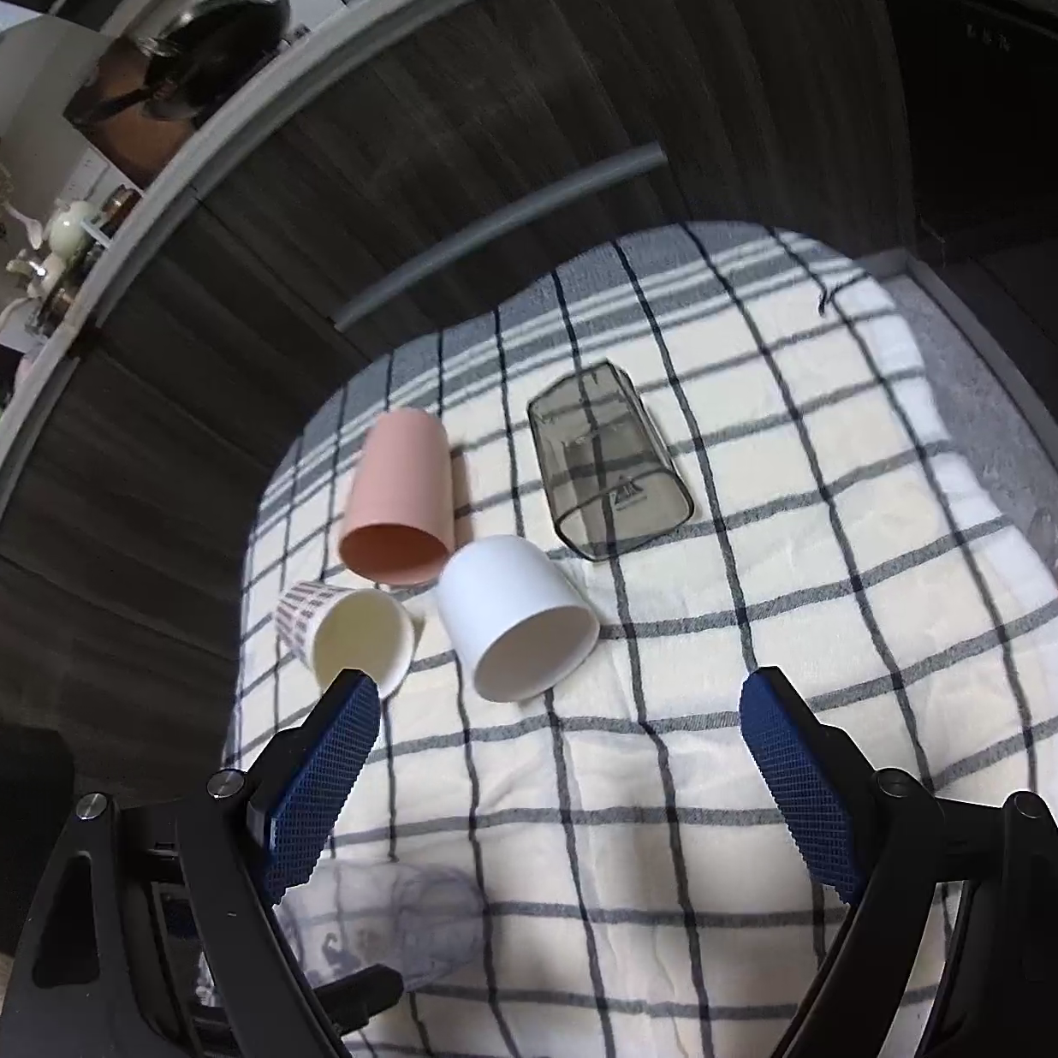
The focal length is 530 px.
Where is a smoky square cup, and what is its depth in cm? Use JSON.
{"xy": [608, 472], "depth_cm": 27.4}
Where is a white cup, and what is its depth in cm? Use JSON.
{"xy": [514, 618], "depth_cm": 22.3}
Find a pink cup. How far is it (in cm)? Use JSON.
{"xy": [398, 502], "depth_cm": 29.6}
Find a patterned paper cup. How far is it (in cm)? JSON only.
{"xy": [351, 631], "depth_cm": 29.0}
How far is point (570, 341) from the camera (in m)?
0.382
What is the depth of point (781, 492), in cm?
25.8
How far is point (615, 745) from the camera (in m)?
0.241
